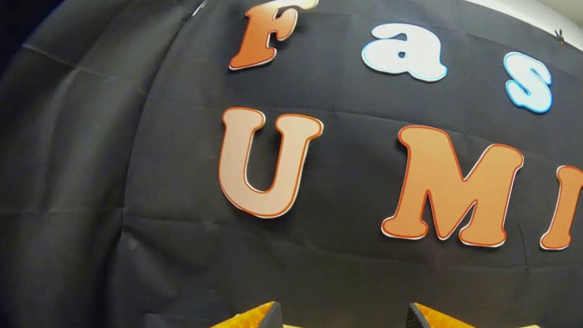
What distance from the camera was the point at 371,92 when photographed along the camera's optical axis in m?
0.43

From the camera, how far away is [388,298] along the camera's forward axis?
41.8 centimetres

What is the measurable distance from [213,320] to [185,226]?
29.5cm

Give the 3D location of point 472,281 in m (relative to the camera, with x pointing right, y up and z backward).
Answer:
(0.356, -0.263, -0.358)

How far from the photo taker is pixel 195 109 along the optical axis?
0.55 m

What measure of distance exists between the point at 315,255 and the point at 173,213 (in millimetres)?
347

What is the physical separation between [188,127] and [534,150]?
2.461ft

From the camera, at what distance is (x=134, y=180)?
560 millimetres

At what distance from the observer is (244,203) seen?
49.6cm

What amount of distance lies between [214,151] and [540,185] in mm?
699

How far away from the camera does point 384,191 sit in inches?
16.71

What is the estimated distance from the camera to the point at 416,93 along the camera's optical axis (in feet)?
1.35

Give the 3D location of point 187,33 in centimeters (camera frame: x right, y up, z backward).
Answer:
(-31.4, 42.1, -57.9)

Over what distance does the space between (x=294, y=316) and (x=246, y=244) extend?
218mm

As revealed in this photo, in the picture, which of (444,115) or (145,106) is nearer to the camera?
(444,115)

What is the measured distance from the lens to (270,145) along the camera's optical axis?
1.614 ft

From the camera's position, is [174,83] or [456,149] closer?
[456,149]

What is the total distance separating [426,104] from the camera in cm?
40.7

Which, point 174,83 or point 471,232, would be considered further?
point 174,83

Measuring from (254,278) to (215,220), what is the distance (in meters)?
0.17

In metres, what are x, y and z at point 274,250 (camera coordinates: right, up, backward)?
(-0.039, -0.194, -0.481)
